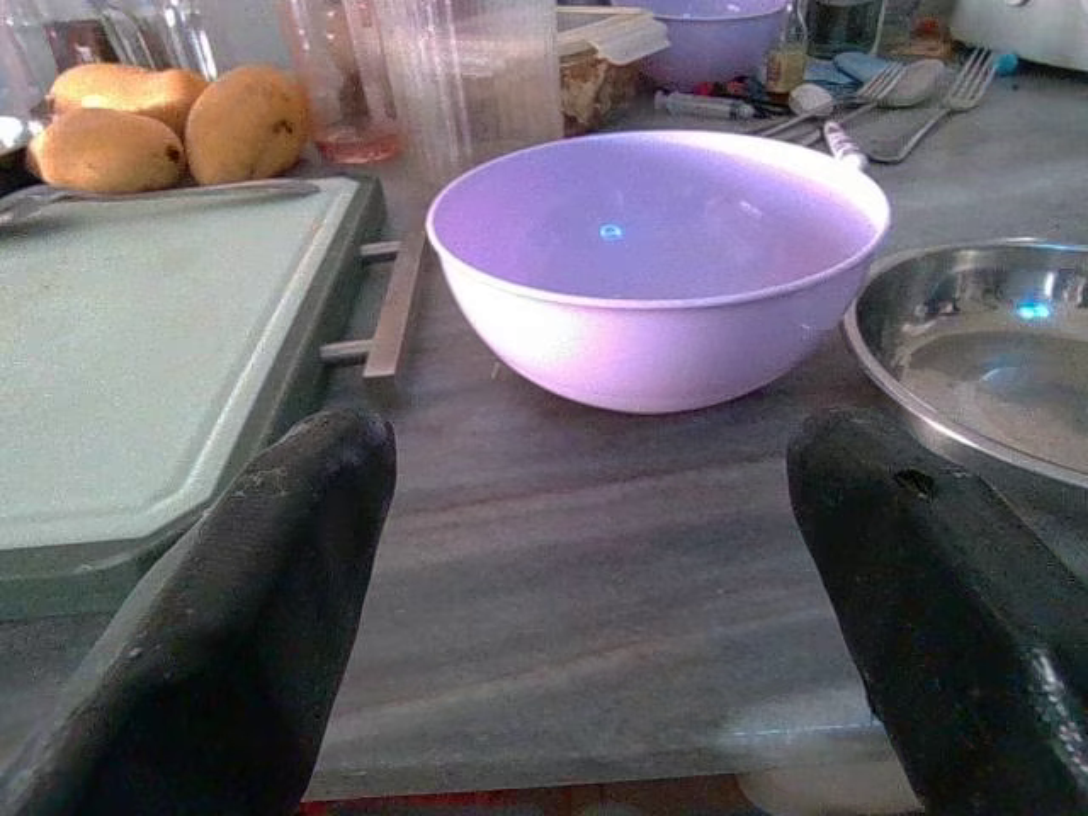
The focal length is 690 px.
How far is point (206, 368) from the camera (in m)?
0.23
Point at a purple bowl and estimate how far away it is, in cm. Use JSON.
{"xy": [655, 255], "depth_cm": 26.0}
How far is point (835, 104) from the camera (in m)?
0.48
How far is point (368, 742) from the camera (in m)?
0.15
